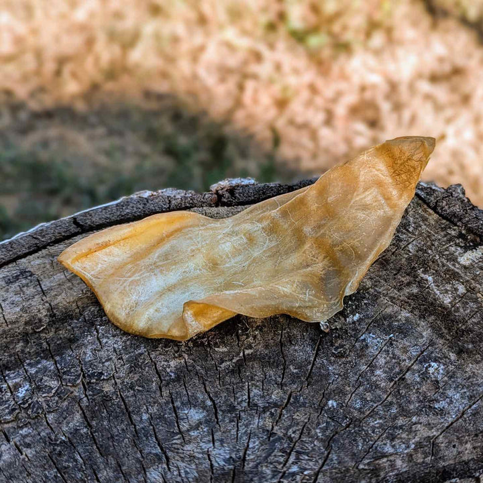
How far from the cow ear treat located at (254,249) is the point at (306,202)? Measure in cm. Roughly 3 centimeters
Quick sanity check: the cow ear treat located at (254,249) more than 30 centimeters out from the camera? Yes
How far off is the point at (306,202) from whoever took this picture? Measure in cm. Roughly 38 centimeters
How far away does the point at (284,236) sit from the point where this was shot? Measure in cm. Roughly 38 centimeters
